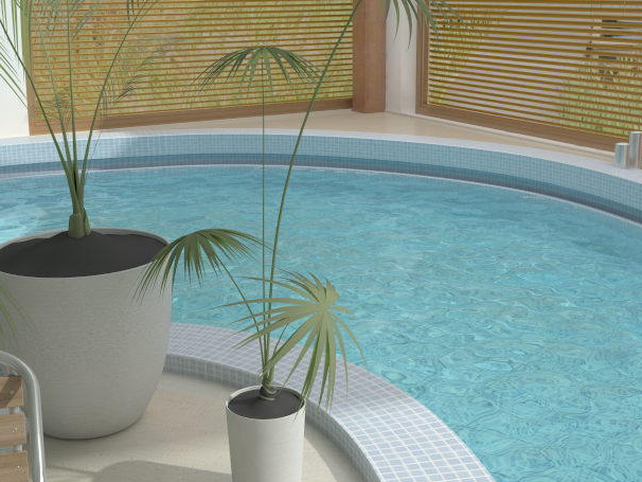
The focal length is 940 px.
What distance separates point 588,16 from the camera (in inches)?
361

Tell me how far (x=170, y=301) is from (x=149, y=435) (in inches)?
19.0

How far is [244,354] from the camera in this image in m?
3.93

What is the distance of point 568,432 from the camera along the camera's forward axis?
3.99 metres

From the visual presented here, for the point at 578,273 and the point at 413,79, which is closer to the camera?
the point at 578,273

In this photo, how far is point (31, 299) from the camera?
3.11 meters

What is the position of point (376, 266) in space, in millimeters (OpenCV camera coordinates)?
(368, 166, 6253)

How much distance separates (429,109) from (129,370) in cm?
842

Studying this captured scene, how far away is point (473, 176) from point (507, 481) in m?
5.49

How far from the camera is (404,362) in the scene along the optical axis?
4.70 m

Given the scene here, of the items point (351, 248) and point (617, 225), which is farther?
point (617, 225)

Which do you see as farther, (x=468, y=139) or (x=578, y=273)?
(x=468, y=139)

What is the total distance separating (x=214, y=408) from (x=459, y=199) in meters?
4.87

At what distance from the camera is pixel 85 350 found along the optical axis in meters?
3.16

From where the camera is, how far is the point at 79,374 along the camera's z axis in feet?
10.5

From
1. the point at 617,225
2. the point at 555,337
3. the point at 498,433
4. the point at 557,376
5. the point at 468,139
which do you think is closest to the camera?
the point at 498,433

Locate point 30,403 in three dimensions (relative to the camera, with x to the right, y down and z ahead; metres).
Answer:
(-0.65, 0.36, 2.13)

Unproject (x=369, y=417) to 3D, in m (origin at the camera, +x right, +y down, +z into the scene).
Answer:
(0.17, 0.62, 3.37)

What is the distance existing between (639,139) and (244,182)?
3540mm

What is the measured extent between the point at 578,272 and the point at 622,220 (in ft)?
4.93

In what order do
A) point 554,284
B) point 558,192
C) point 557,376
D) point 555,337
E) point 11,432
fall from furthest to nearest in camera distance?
point 558,192
point 554,284
point 555,337
point 557,376
point 11,432

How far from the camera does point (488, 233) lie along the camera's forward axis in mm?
7037

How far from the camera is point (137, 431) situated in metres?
3.44
